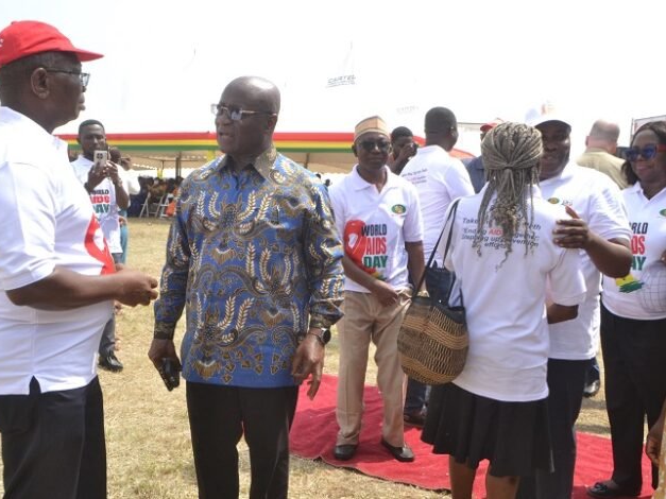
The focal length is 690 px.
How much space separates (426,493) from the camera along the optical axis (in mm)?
3761

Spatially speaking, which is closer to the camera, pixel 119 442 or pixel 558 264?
pixel 558 264

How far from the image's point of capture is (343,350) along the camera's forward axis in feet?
14.3

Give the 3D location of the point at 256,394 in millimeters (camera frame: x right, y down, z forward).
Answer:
(-281, 532, 2529)

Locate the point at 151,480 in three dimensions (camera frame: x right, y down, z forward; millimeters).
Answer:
(-999, 1270, 3776)

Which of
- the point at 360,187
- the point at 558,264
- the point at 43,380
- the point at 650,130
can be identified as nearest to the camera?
the point at 43,380

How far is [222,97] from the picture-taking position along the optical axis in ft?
8.44

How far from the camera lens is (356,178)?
4.29m

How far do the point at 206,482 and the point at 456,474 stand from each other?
0.98 meters

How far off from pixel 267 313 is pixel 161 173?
91.9ft

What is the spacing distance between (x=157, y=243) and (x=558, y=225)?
46.6ft

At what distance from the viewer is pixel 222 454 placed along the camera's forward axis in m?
2.65

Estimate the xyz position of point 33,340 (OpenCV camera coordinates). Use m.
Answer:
(-0.87, 0.26, 1.99)

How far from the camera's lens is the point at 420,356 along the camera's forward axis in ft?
8.67

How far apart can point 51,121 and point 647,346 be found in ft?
9.73

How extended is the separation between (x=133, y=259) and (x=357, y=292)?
949 cm

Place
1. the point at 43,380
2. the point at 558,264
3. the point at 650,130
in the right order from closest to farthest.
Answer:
the point at 43,380
the point at 558,264
the point at 650,130

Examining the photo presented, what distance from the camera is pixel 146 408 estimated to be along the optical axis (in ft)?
16.3

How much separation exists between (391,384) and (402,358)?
161cm

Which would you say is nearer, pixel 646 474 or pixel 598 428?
pixel 646 474

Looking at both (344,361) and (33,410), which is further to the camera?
(344,361)

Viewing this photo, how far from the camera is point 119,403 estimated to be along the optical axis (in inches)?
198

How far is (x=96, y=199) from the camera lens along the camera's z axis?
217 inches
